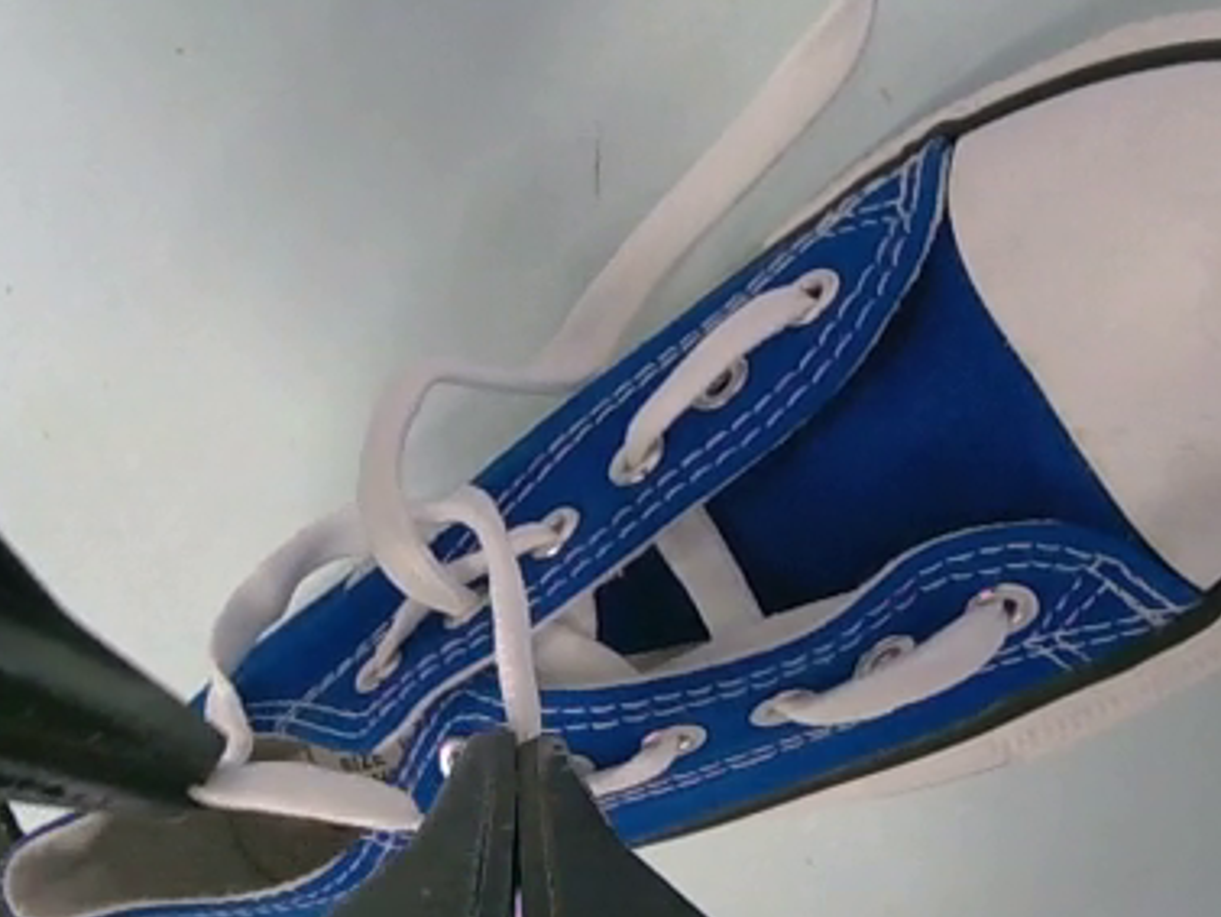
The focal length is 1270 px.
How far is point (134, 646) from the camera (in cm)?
32.9
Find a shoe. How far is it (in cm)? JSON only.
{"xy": [1109, 361], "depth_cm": 15.7}
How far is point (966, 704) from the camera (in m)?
0.19
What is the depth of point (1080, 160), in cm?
15.8
